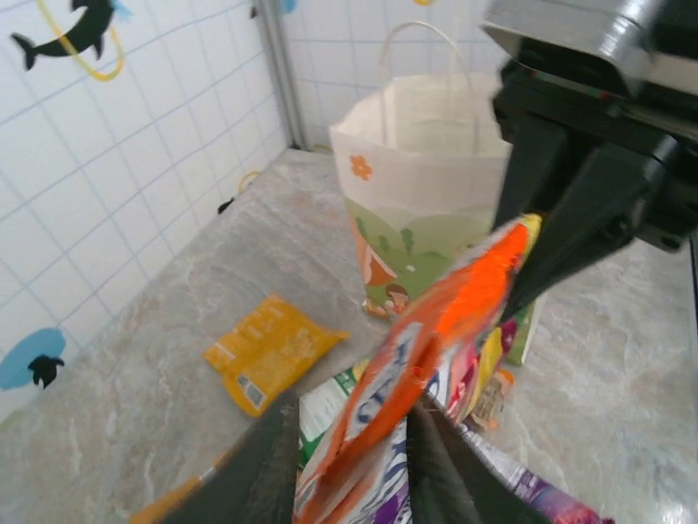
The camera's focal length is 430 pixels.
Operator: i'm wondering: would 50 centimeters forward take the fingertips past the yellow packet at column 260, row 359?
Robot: yes
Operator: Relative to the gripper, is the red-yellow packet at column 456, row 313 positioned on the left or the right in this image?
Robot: right
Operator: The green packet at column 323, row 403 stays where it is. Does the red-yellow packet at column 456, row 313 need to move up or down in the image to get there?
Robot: down
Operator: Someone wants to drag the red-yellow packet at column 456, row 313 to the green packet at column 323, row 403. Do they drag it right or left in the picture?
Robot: left
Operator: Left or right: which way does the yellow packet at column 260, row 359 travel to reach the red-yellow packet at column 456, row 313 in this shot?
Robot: right
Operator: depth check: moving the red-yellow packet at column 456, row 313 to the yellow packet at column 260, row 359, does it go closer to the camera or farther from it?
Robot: farther
